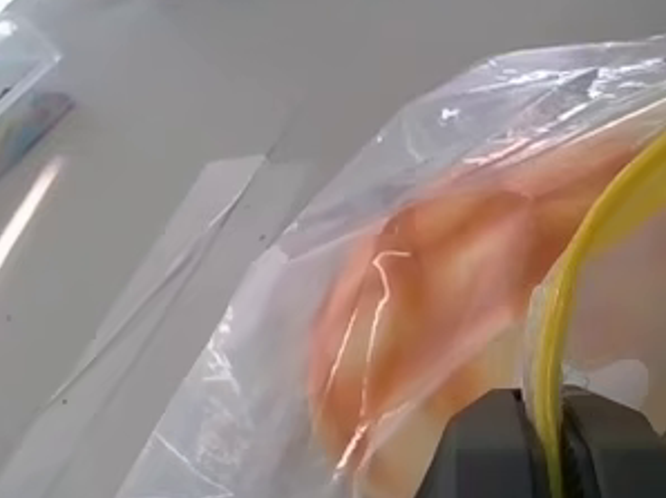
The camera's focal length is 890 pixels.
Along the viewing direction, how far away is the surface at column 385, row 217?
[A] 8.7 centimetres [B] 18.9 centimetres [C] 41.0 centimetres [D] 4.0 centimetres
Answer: B
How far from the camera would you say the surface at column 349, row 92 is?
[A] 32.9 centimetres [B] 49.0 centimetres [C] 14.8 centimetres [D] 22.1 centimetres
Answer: A
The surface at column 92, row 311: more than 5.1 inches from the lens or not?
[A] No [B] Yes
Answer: B
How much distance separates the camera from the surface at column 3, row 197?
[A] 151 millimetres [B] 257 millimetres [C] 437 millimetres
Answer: C
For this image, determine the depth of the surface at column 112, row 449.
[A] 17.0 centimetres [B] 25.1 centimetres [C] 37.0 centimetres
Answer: B
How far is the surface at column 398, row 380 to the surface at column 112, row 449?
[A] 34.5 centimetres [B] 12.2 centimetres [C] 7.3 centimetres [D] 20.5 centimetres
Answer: B
